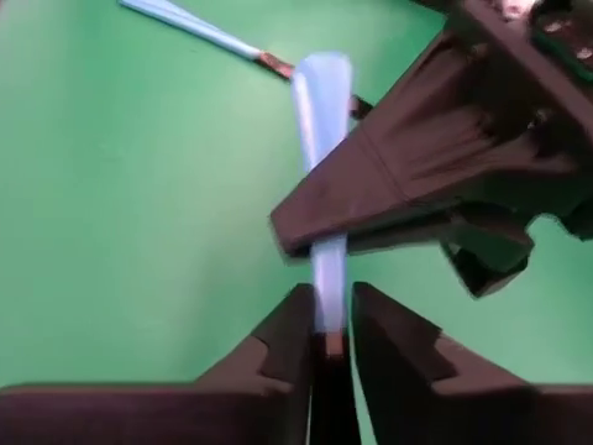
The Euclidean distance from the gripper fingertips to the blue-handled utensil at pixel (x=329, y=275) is 0.009 meters.
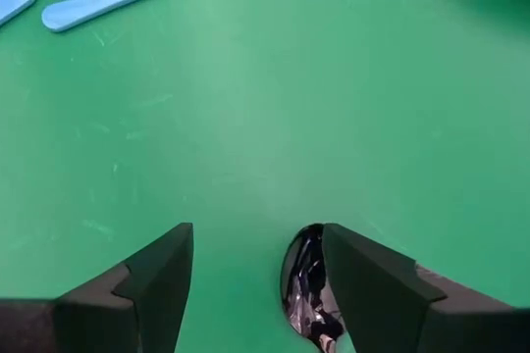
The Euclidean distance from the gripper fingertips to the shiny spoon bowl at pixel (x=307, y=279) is 0.062 meters.
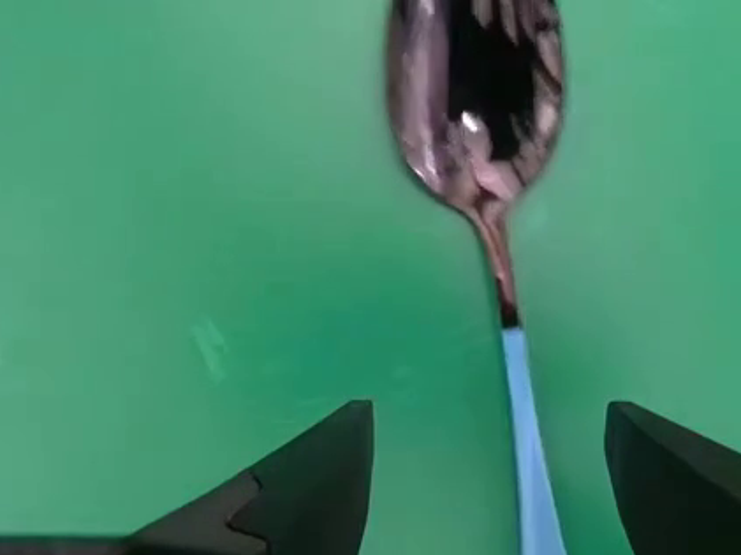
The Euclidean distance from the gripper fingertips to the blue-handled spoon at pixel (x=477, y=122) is 0.070 meters.
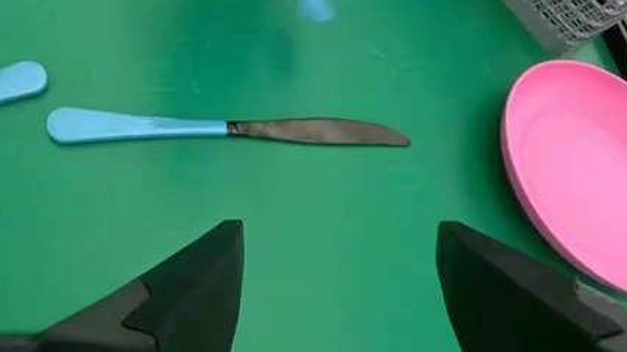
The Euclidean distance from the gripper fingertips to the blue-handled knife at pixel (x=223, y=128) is 0.197 meters.
